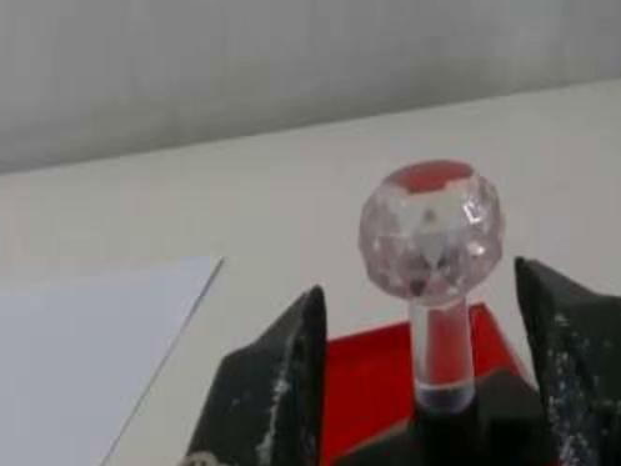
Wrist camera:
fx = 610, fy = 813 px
how much deeper in the frame is the spot at pixel (x=210, y=154) than the spot at pixel (x=551, y=161)
In cm, please. Answer: 13.5 centimetres
How much distance separates the camera from the spot at pixel (x=434, y=119) (cm)? Answer: 41.6 centimetres
In this picture, how far from the camera is the spot at pixel (x=113, y=450) (cm)? Answer: 19.8 centimetres
Tell me which of the spot at pixel (x=261, y=94) and the spot at pixel (x=130, y=361) sits nearer to the lens. Answer: the spot at pixel (x=130, y=361)
